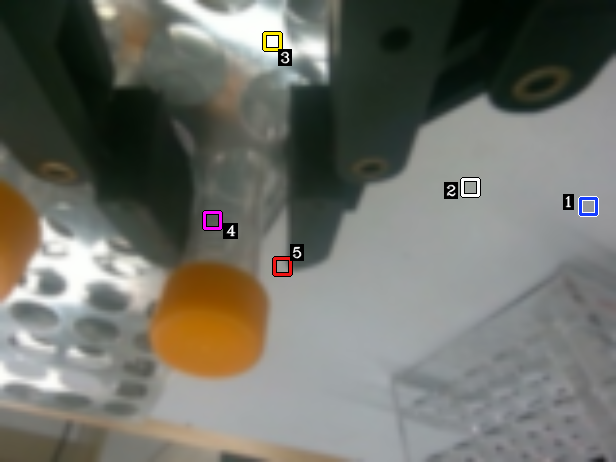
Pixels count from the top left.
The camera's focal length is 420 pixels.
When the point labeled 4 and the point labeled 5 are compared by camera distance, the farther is the point labeled 5.
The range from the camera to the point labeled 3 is 3.3 in.
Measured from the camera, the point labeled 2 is 8.5 in away.
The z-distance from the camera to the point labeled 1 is 9.0 in.
